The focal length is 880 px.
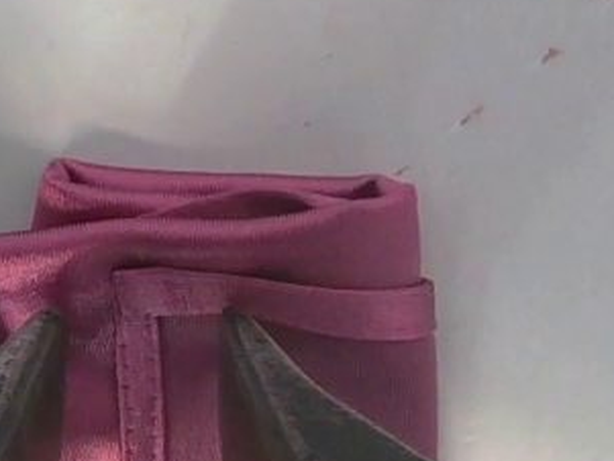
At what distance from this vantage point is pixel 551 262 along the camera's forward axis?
158mm

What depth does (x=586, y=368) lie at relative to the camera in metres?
0.160

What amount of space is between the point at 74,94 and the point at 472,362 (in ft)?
0.280

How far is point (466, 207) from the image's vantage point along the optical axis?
6.19 inches

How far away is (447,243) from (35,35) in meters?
0.082

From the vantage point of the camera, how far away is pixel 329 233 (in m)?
0.146

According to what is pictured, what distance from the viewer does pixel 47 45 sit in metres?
0.156

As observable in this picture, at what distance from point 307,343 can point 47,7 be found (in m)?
0.076

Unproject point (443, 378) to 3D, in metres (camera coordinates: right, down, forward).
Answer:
(0.023, 0.026, 0.161)

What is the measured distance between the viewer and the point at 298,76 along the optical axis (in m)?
0.155

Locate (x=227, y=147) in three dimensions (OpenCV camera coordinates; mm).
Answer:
(-15, -15, 157)

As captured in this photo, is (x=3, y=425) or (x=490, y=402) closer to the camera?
(x=3, y=425)

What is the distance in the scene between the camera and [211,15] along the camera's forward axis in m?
0.154

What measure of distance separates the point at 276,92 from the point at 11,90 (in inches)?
1.94

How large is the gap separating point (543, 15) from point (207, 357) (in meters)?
0.079

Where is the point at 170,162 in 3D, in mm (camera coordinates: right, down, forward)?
(-25, -12, 158)

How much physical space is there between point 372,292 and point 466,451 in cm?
3.6

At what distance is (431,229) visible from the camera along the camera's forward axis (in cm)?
15.8

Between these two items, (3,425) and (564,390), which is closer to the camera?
(3,425)

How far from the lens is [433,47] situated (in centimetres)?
15.4
